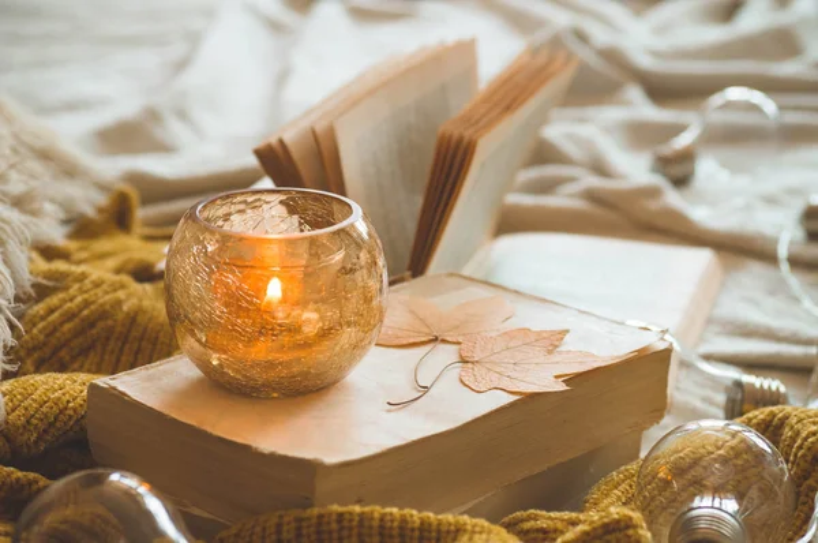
[INFO] point-to-point distance the dried maple leaf at column 524, row 362–the surface at column 187, row 435: 0.150 metres
[INFO] the dried maple leaf at column 524, row 362 distance from lens: 0.646 metres
[INFO] estimated depth of the open book at column 424, row 148: 0.824 metres
